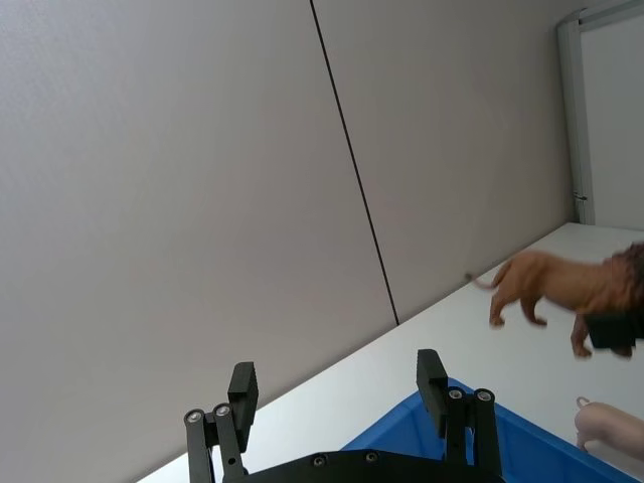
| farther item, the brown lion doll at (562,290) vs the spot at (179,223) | spot at (179,223) |
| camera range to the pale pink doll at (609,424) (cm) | 30.8 |
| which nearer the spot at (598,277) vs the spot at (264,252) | spot at (598,277) |
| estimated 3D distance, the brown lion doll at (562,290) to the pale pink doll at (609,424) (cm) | 17.6 |
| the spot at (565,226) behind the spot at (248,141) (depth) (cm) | 27.6 |
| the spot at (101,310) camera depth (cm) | 42.0 |
